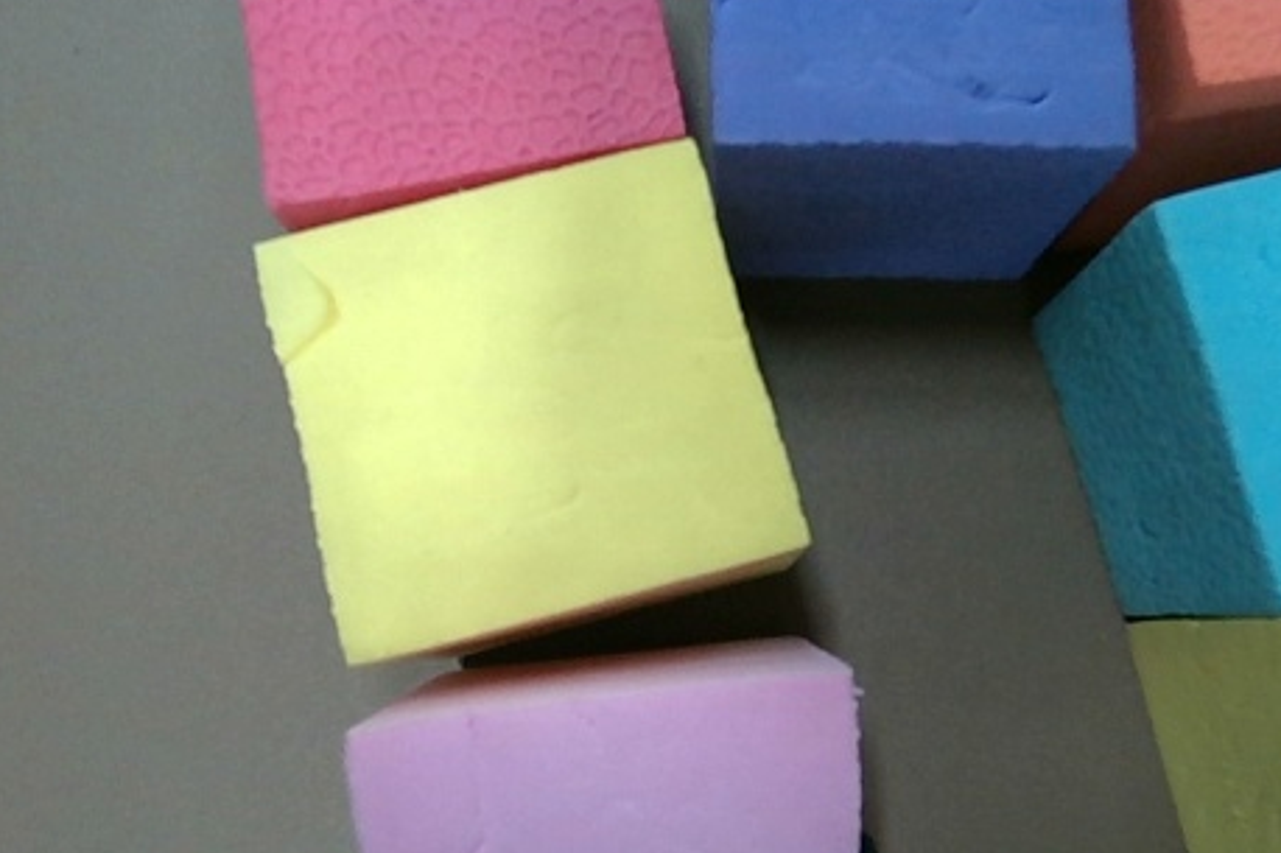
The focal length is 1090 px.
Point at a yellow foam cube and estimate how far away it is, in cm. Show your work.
Position in the image: (532, 409)
Edges: (307, 459), (750, 349)
Span in pixels = sqrt((750 - 307)^2 + (459 - 349)^2) = 456 px
True span: about 6.1 cm
Depth = focal length * true span / span in pixels = 1090 * 6.1 / 456 = 14.6 cm
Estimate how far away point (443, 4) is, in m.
0.152
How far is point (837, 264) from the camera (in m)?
0.197
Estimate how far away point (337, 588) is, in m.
0.142
